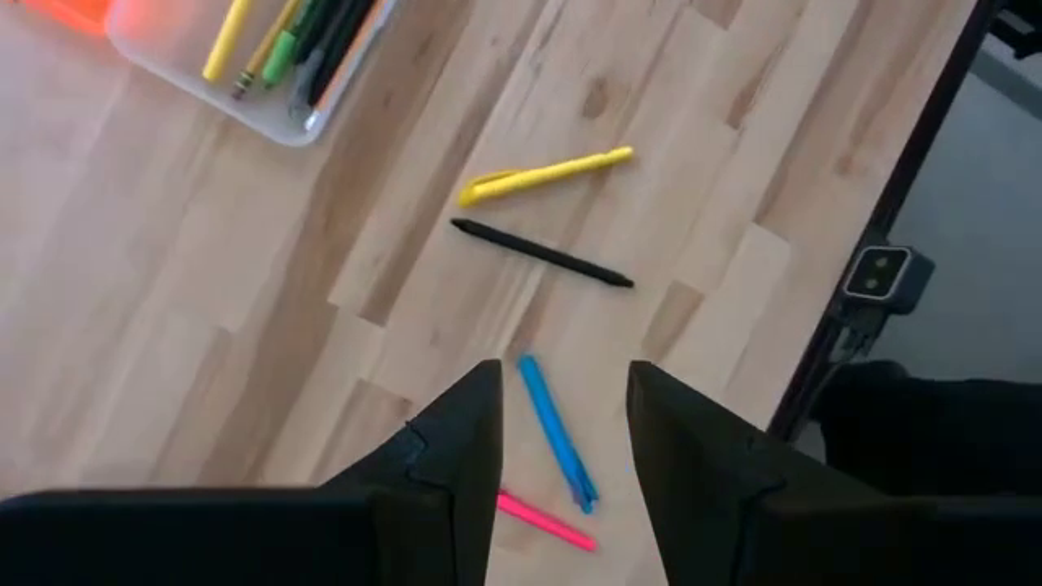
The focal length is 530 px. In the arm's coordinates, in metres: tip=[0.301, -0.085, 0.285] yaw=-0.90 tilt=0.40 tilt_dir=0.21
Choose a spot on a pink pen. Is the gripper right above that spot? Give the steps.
Pink pen: at (546, 521)
Spot straight below the gripper: (468, 325)
Offset right in the picture ≈ 0.060 m
Offset up in the picture ≈ -0.153 m
Picture right, in the arm's axes = (cos(yaw), sin(yaw)) = (cos(-0.90), sin(-0.90)) = (0.622, -0.783)
Picture up, in the arm's axes = (-sin(yaw), cos(yaw)) = (0.783, 0.622)
Move = offset right × picture right + offset up × picture up = 0.060 × (0.622, -0.783) + (-0.153) × (0.783, 0.622) = (-0.082, -0.142) m
New position = tip + move = (0.301, -0.085) + (-0.082, -0.142) = (0.219, -0.227) m
Distance to move = √((-0.082)² + (-0.142)²) = 0.164 m
Lined up (within 0.02 m)? 0.164 ≥ 0.02, so no
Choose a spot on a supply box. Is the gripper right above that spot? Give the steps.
Supply box: at (245, 95)
Spot straight below the gripper: (468, 325)
Offset right in the picture ≈ -0.151 m
Offset up in the picture ≈ 0.157 m
Picture right, in the arm's axes = (cos(yaw), sin(yaw)) = (cos(-0.90), sin(-0.90)) = (0.622, -0.783)
Picture up, in the arm's axes = (-sin(yaw), cos(yaw)) = (0.783, 0.622)
Move = offset right × picture right + offset up × picture up = -0.151 × (0.622, -0.783) + 0.157 × (0.783, 0.622) = (0.029, 0.216) m
New position = tip + move = (0.301, -0.085) + (0.029, 0.216) = (0.330, 0.131) m
Distance to move = √(0.029² + 0.216²) = 0.218 m
Lined up (within 0.02 m)? 0.218 ≥ 0.02, so no
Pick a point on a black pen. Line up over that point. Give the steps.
Black pen: at (541, 254)
Spot straight below the gripper: (468, 325)
Offset right in the picture ≈ 0.054 m
Offset up in the picture ≈ 0.053 m
Picture right, in the arm's axes = (cos(yaw), sin(yaw)) = (cos(-0.90), sin(-0.90)) = (0.622, -0.783)
Picture up, in the arm's axes = (-sin(yaw), cos(yaw)) = (0.783, 0.622)
Move = offset right × picture right + offset up × picture up = 0.054 × (0.622, -0.783) + 0.053 × (0.783, 0.622) = (0.075, -0.009) m
New position = tip + move = (0.301, -0.085) + (0.075, -0.009) = (0.376, -0.094) m
Distance to move = √(0.075² + (-0.009)²) = 0.076 m
Lined up to begin with (within 0.02 m)? 0.076 ≥ 0.02, so no
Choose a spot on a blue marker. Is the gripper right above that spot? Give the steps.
Blue marker: at (556, 432)
Spot straight below the gripper: (468, 325)
Offset right in the picture ≈ 0.065 m
Offset up in the picture ≈ -0.080 m
Picture right, in the arm's axes = (cos(yaw), sin(yaw)) = (cos(-0.90), sin(-0.90)) = (0.622, -0.783)
Picture up, in the arm's axes = (-sin(yaw), cos(yaw)) = (0.783, 0.622)
Move = offset right × picture right + offset up × picture up = 0.065 × (0.622, -0.783) + (-0.080) × (0.783, 0.622) = (-0.022, -0.101) m
New position = tip + move = (0.301, -0.085) + (-0.022, -0.101) = (0.279, -0.186) m
Distance to move = √((-0.022)² + (-0.101)²) = 0.103 m
Lined up (within 0.02 m)? 0.103 ≥ 0.02, so no
